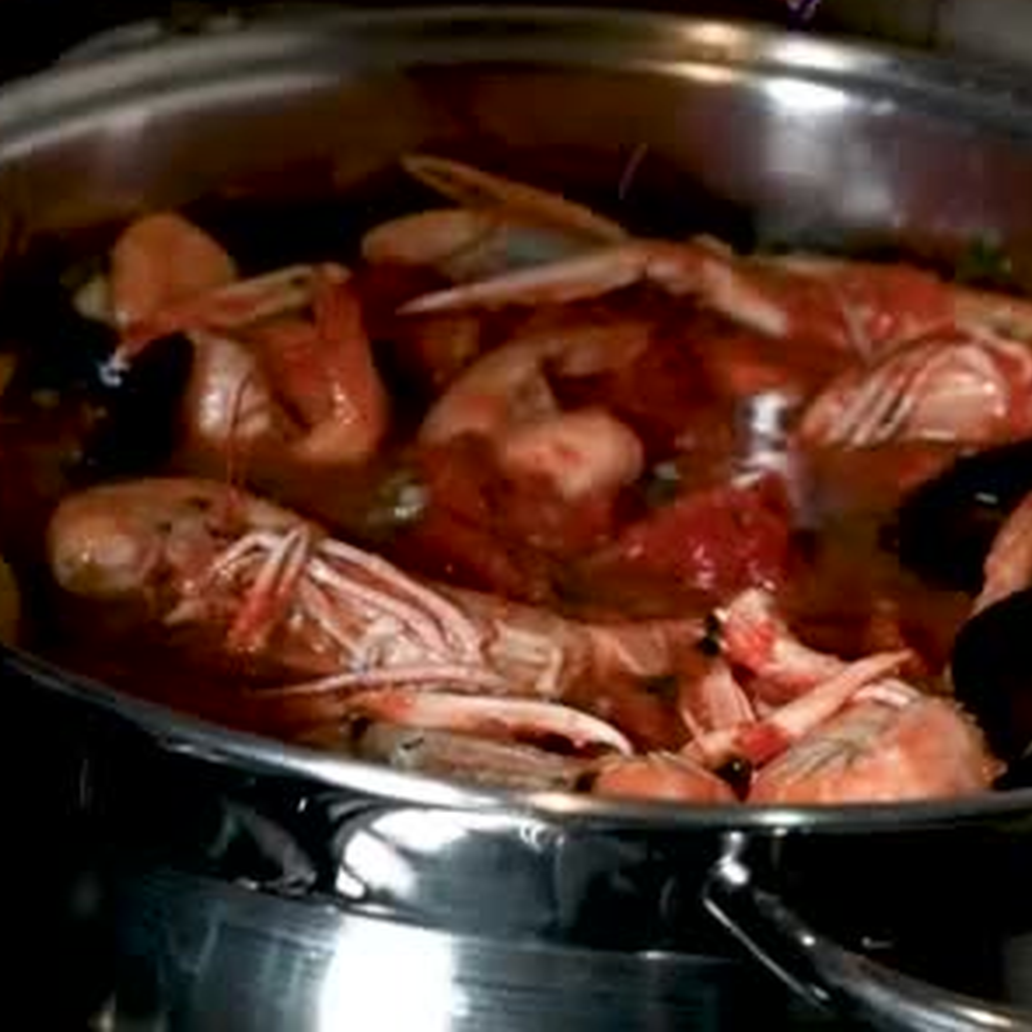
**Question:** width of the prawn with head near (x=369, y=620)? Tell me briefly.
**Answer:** Probably around 1.0 inches.

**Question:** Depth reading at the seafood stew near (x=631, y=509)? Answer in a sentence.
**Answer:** Its depth is about 33.0 inches.

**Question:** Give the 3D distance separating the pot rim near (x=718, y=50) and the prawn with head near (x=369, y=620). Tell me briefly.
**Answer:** Approximately 6.2 inches.

